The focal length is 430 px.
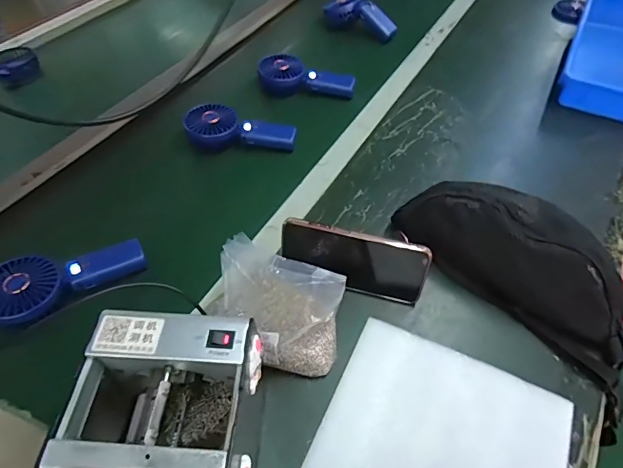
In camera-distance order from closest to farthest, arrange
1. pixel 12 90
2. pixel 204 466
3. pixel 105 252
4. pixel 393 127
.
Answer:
1. pixel 204 466
2. pixel 105 252
3. pixel 393 127
4. pixel 12 90

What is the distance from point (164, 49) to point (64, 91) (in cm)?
30.2

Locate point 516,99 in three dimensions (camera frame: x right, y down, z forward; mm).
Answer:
(364, -240, 760)

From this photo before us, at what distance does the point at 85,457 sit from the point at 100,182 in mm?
678

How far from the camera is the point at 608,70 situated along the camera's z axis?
0.792 metres

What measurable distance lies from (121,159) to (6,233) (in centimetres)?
24.5

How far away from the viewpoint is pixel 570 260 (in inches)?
18.36

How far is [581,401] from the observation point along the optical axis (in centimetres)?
44.4

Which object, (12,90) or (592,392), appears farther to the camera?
(12,90)

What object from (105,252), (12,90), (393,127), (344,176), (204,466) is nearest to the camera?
(204,466)

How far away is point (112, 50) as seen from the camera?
39.94 inches

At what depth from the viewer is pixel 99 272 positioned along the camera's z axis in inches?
20.60

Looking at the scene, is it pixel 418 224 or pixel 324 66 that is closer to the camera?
pixel 418 224

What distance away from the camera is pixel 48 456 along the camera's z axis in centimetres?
27.9

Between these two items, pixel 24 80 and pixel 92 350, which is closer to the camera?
pixel 92 350

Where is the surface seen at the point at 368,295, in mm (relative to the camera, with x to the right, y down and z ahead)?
(69, 75, 520)

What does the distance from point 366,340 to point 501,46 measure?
732 millimetres

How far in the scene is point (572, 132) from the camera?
28.55 inches

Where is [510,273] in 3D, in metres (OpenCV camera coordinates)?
(0.230, 0.045, 0.493)

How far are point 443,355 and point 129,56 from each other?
1.015 m

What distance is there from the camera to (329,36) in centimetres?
97.0

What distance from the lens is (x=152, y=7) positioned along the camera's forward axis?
1.091 m

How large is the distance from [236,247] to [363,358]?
17.8 cm
